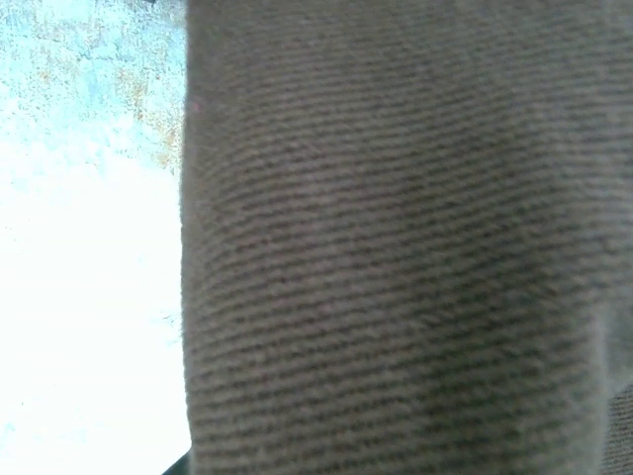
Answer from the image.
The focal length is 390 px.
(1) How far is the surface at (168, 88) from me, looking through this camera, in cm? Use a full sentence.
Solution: The surface at (168, 88) has a depth from the camera of 11.0cm.
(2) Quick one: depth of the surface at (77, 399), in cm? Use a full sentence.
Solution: The surface at (77, 399) has a depth from the camera of 11.3cm.
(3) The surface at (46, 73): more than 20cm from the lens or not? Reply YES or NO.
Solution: NO
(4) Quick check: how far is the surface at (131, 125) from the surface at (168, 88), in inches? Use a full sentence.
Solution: distance from the surface at (131, 125) to the surface at (168, 88) is roughly 0.6in
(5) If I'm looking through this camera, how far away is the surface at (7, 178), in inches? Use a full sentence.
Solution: The distance between the lens and the surface at (7, 178) is 4.3in.
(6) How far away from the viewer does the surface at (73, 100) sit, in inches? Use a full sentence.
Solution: Looking through the camera, the surface at (73, 100) is about 4.3in away.
